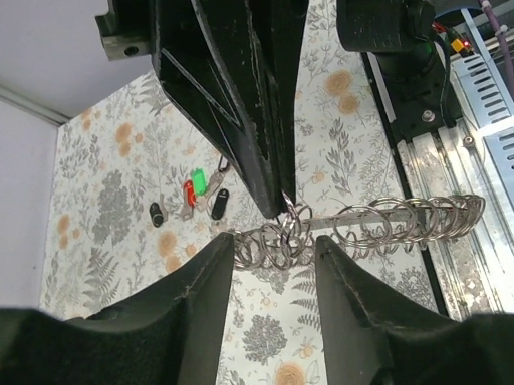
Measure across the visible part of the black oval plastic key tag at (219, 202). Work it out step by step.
True size ≈ 4.8 cm
Edge pixels: (215, 220), (224, 189)
Apparent size = sqrt((224 - 215)^2 + (220 - 189)^2) = 32 px
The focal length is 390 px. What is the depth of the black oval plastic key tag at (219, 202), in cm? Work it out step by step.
Depth = focal length * true size / apparent size = 390 * 4.8 / 32 = 58.5 cm
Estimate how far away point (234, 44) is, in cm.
12.3
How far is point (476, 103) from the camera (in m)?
0.435
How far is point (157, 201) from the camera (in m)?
0.657
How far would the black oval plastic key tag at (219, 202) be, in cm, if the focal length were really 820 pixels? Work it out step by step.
Depth = focal length * true size / apparent size = 820 * 4.8 / 32 = 123.0 cm
